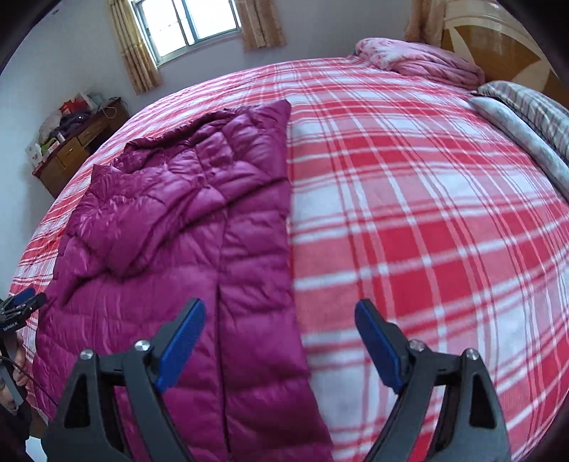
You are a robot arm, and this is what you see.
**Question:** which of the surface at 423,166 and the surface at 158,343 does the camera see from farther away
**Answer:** the surface at 423,166

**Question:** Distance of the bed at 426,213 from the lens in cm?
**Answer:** roughly 16.9 cm

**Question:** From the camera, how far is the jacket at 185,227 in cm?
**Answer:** roughly 18.5 cm

